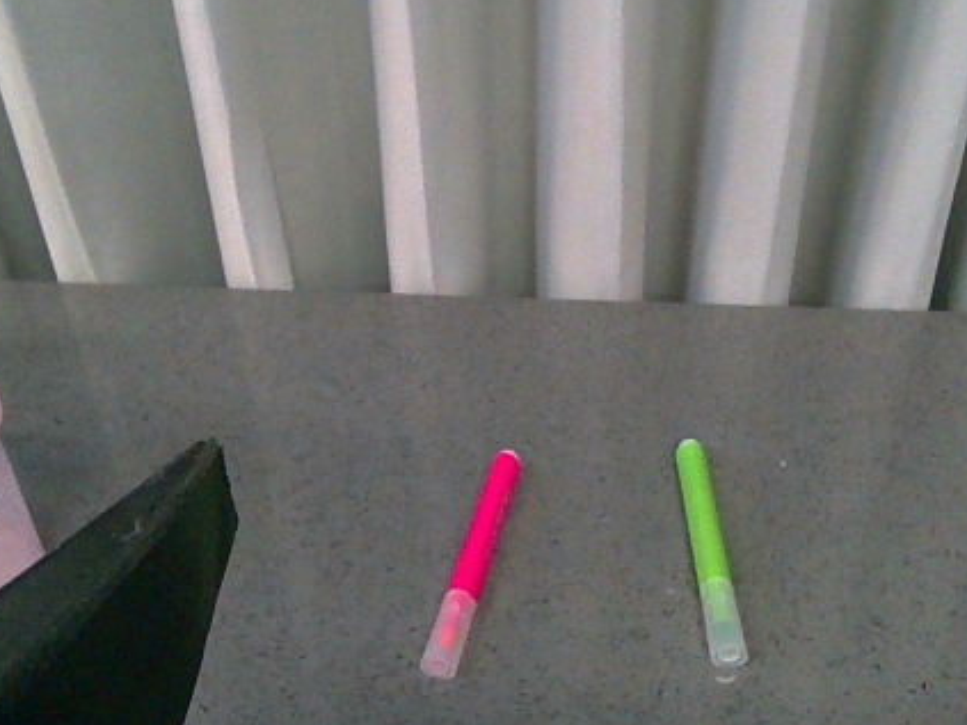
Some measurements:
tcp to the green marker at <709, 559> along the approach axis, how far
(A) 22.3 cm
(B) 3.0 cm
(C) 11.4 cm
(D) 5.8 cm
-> A
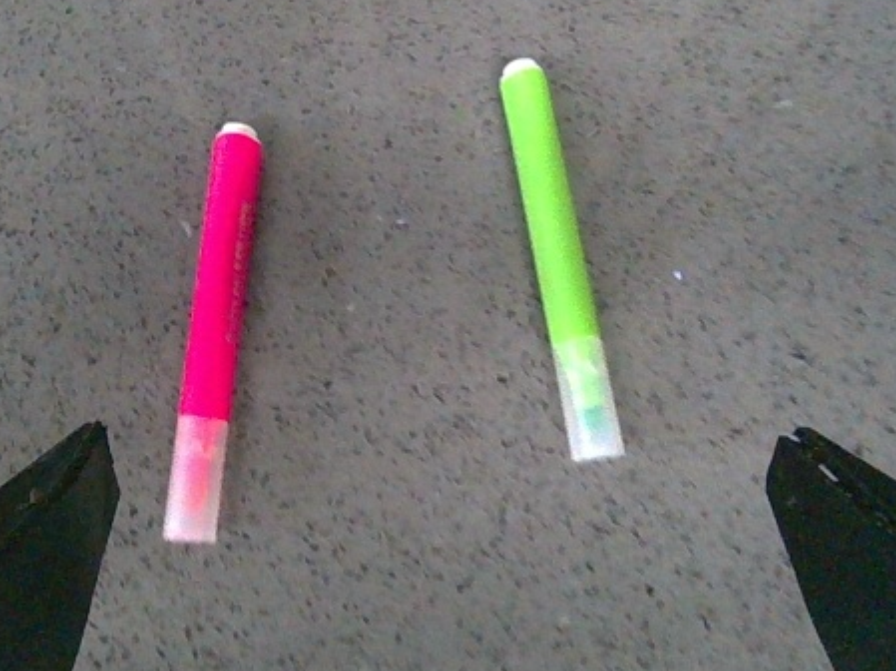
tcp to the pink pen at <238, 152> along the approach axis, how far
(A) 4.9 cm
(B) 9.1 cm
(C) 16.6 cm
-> C
